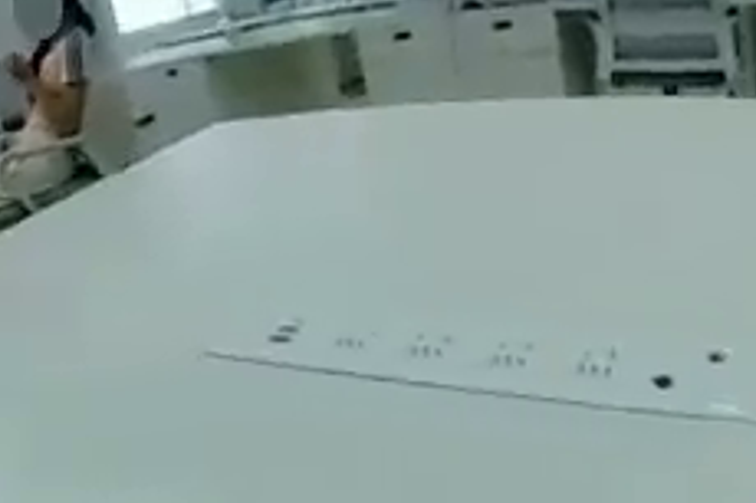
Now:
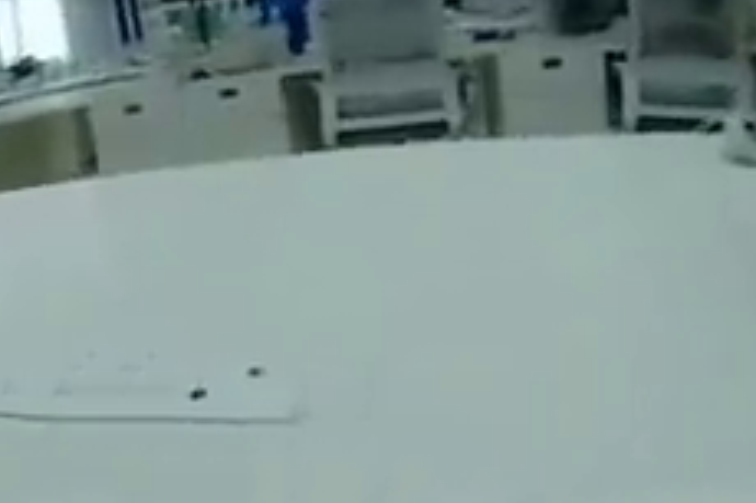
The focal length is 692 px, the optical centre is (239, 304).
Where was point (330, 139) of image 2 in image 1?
[605, 81]
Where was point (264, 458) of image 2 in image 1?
[755, 465]
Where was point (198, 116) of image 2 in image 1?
[470, 47]
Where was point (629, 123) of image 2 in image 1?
out of view
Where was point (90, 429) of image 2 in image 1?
[538, 410]
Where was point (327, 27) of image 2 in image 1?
out of view
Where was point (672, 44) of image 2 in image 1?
out of view
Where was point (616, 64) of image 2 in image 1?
out of view
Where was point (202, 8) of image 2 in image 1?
out of view
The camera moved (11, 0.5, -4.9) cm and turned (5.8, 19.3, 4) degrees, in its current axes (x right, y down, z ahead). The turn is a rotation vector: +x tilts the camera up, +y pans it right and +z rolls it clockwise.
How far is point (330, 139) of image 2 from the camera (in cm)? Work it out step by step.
Match in image 1: (605, 81)
Lens distortion: too large to triangulate
Depth ≈ 241.7 cm
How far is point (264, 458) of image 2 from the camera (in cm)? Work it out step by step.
Match in image 1: (755, 465)
Lens distortion: too large to triangulate
Depth ≈ 29.4 cm
